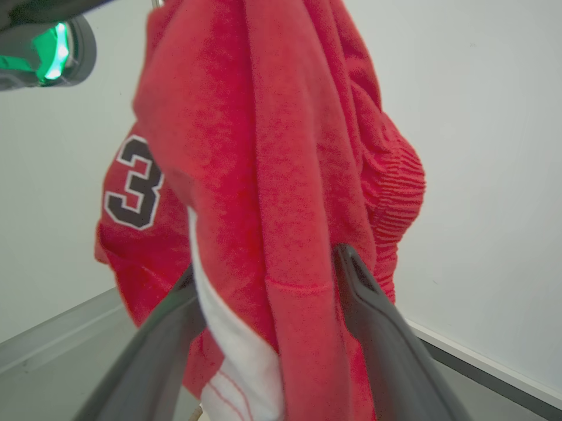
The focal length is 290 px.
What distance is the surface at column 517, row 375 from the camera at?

510 millimetres

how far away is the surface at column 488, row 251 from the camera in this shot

483 millimetres

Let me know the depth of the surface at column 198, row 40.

75 millimetres

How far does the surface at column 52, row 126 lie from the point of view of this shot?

575 millimetres

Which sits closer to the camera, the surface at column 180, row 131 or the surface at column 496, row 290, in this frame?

the surface at column 180, row 131

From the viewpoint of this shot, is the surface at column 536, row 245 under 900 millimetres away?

yes

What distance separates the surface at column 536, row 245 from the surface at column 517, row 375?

284 millimetres

